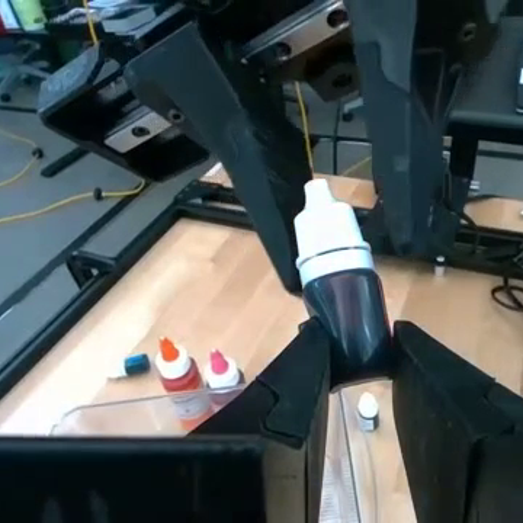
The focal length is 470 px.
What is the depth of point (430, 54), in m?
0.12
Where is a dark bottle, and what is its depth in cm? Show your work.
Pixel: (345, 297)
Opposite edges: (303, 290), (375, 272)
Apparent span = √((375 - 303)² + (290 - 272)²) = 74 px
Actual span ≈ 1.7 cm
Distance = focal length × actual span / apparent span = 470 × 1.7 / 74 = 10.8 cm
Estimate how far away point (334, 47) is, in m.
0.16
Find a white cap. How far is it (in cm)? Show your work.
Pixel: (334, 252)
Opposite edges: (297, 235), (356, 220)
Apparent span = √((356 - 297)² + (235 - 220)²) = 61 px
Actual span ≈ 1.5 cm
Distance = focal length × actual span / apparent span = 470 × 1.5 / 61 = 11.6 cm
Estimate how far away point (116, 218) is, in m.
2.41
